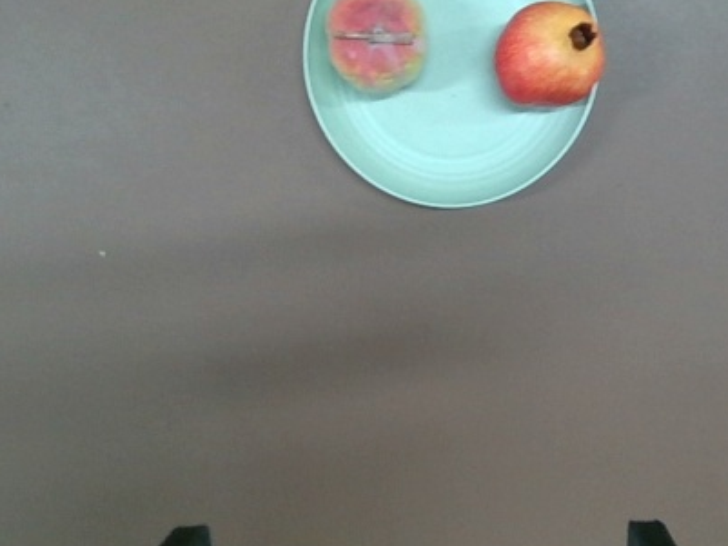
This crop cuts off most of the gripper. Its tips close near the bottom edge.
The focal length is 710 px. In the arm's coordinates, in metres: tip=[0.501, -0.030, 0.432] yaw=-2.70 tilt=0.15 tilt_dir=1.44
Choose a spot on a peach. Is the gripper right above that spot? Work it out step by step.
Peach: at (376, 31)
Where the gripper would land: (489, 226)
Gap right in the picture ≈ -0.076 m
Gap up in the picture ≈ 0.150 m
Picture right, in the arm's axes = (cos(yaw), sin(yaw)) = (cos(-2.70), sin(-2.70)) = (-0.904, -0.427)
Picture up, in the arm's axes = (-sin(yaw), cos(yaw)) = (0.427, -0.904)
Move = gap right · picture right + gap up · picture up = -0.076 · (-0.904, -0.427) + 0.150 · (0.427, -0.904) = (0.133, -0.103) m
New position = tip + move = (0.501, -0.030) + (0.133, -0.103) = (0.634, -0.133) m
Length of the move = √(0.133² + (-0.103)²) = 0.168 m
Lined up (within 0.02 m)? 0.168 ≥ 0.02, so no
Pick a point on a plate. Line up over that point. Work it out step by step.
Plate: at (445, 144)
Where the gripper would land: (489, 226)
Gap right in the picture ≈ -0.035 m
Gap up in the picture ≈ 0.069 m
Picture right, in the arm's axes = (cos(yaw), sin(yaw)) = (cos(-2.70), sin(-2.70)) = (-0.904, -0.427)
Picture up, in the arm's axes = (-sin(yaw), cos(yaw)) = (0.427, -0.904)
Move = gap right · picture right + gap up · picture up = -0.035 · (-0.904, -0.427) + 0.069 · (0.427, -0.904) = (0.061, -0.047) m
New position = tip + move = (0.501, -0.030) + (0.061, -0.047) = (0.562, -0.077) m
Length of the move = √(0.061² + (-0.047)²) = 0.077 m
Lined up to begin with (within 0.02 m)? 0.077 ≥ 0.02, so no
